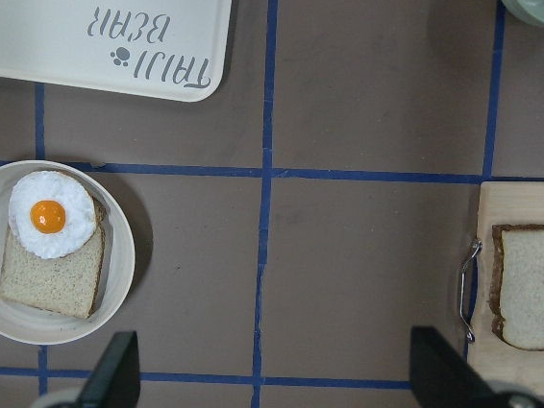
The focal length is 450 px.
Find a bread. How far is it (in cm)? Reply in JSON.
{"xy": [517, 287], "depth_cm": 46.5}
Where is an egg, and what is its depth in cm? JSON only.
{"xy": [51, 210], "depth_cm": 45.9}
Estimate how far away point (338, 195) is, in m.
0.485
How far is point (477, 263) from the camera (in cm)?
49.2
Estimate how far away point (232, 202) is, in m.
0.487
